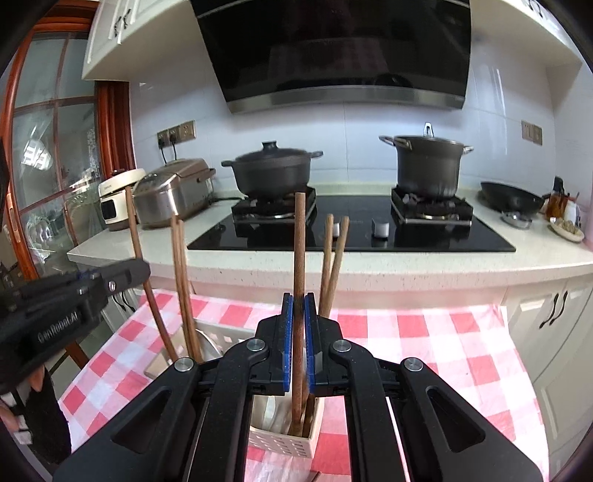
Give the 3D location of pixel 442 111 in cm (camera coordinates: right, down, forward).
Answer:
(58.2, -54.0, 66.8)

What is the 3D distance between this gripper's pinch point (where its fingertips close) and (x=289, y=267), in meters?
0.277

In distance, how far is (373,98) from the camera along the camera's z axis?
2.136ft

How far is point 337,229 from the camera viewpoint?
18.57 inches

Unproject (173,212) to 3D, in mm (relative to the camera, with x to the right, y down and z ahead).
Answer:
(-429, -114, 704)

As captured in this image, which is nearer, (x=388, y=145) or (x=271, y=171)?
(x=271, y=171)

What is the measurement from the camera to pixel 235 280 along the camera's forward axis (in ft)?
1.404

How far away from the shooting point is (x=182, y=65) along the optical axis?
29.76 inches

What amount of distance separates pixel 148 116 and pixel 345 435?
4.786ft

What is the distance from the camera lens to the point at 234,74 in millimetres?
621

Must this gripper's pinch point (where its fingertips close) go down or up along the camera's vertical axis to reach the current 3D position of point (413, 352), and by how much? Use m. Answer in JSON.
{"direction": "down", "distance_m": 0.135}

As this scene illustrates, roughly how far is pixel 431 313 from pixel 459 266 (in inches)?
4.15

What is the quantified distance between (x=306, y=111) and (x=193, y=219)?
59.8 cm

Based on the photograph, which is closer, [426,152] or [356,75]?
[426,152]

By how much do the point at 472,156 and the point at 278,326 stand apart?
41.58 inches

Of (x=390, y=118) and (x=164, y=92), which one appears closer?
(x=390, y=118)

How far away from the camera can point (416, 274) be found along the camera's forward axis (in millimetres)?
347

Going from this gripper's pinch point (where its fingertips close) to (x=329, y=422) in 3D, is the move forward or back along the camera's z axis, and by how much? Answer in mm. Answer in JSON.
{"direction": "forward", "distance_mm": 93}

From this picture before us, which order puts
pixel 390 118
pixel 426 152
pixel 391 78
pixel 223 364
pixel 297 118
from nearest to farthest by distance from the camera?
pixel 223 364 → pixel 426 152 → pixel 391 78 → pixel 390 118 → pixel 297 118

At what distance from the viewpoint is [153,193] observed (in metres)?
0.643

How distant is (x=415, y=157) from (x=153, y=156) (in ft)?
4.035

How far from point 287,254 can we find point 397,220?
1.026 ft

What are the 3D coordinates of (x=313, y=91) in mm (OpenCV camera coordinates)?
(55, -536, 665)

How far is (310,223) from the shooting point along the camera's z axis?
1.924ft

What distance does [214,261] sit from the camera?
1.479ft

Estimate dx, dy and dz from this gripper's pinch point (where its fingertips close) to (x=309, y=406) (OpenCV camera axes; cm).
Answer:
(0.9, 9.6, 2.6)

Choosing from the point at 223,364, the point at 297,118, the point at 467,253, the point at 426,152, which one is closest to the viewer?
the point at 223,364
